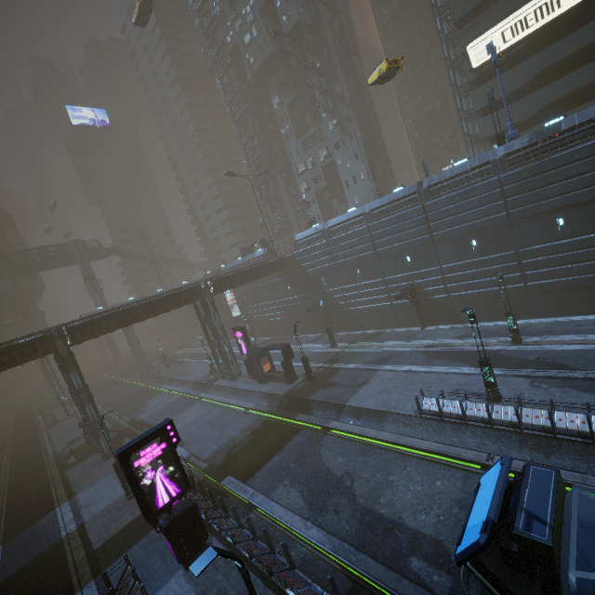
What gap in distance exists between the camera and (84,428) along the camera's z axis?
98.5ft

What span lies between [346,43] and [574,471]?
192 ft

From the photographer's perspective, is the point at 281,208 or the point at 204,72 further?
the point at 204,72

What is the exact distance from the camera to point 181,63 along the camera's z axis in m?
68.4

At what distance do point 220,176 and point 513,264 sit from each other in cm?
6495

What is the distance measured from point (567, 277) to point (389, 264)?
46.8 feet

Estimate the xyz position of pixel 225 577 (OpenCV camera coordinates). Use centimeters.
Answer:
(-285, 1109, 1177)

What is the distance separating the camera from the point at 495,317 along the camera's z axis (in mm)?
26547

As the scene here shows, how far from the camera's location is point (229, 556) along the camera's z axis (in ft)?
21.0

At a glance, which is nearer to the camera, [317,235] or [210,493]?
[210,493]

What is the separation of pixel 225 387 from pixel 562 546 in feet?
104

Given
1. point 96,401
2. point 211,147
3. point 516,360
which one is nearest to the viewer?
point 516,360

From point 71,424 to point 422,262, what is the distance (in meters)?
48.1

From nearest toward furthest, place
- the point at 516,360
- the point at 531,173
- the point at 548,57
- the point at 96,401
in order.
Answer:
the point at 516,360 < the point at 531,173 < the point at 548,57 < the point at 96,401

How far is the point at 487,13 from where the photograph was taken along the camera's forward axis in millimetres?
28922

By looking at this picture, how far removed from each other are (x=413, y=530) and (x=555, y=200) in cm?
2335

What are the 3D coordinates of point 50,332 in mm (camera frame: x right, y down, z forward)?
(-19964, 2820, 24062)

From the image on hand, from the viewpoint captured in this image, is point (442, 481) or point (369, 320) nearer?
point (442, 481)

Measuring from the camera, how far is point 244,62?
49.1 metres

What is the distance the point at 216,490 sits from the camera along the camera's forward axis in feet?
61.0

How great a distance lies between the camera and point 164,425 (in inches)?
504

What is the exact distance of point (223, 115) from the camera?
2931 inches

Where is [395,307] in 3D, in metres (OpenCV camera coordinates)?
(10.75, 1.07, 32.59)
